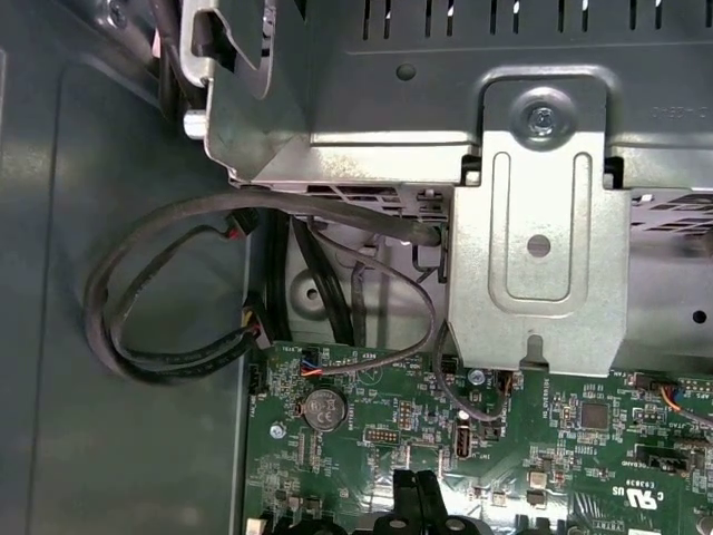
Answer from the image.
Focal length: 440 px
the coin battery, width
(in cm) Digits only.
2.1
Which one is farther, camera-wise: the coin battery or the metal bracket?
coin battery
